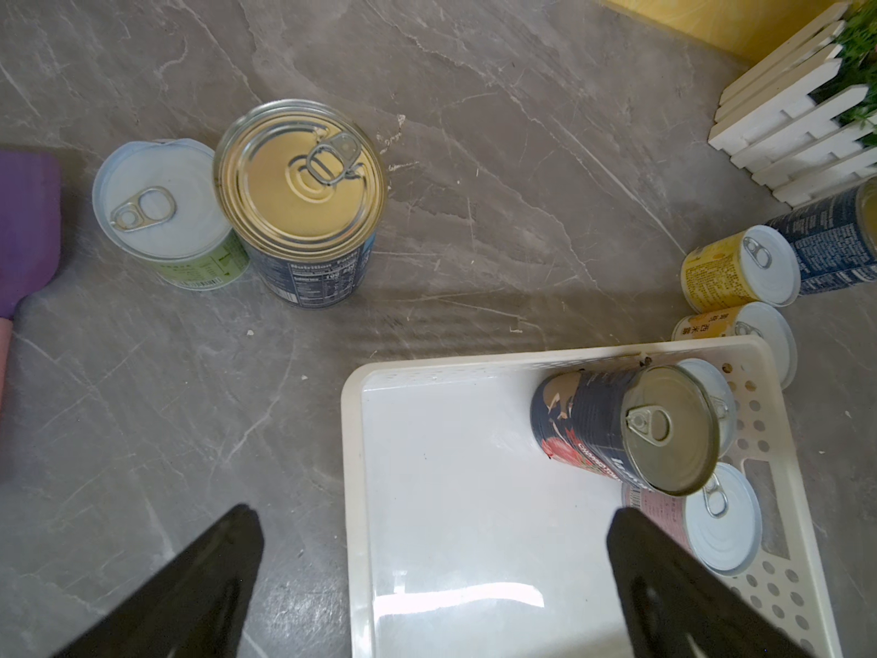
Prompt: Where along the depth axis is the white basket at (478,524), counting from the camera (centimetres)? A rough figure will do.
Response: 29 centimetres

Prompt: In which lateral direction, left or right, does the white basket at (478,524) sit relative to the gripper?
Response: right

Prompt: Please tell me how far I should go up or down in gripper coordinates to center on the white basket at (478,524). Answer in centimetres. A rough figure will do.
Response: down by 18 centimetres

